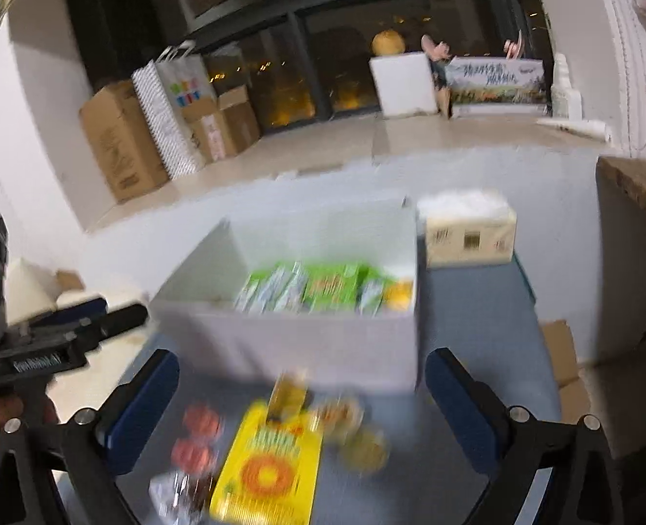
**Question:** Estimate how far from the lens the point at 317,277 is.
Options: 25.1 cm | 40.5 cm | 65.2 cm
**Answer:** 40.5 cm

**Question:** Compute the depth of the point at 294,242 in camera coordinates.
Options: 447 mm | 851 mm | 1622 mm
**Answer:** 447 mm

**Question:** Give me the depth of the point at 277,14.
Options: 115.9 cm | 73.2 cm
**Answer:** 73.2 cm

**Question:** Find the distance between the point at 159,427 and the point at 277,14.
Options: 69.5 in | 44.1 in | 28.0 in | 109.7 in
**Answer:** 44.1 in

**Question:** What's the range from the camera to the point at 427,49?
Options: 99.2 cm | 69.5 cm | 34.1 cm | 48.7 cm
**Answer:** 69.5 cm

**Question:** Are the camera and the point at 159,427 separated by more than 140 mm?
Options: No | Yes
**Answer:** Yes

